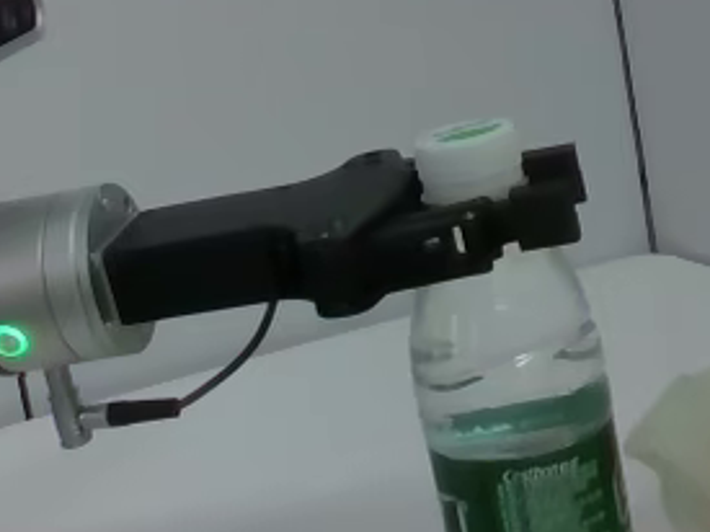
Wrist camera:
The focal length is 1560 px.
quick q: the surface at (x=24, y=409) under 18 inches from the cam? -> nope
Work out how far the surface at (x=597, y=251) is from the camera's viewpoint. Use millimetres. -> 988 millimetres
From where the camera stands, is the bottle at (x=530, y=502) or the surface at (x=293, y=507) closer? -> the bottle at (x=530, y=502)
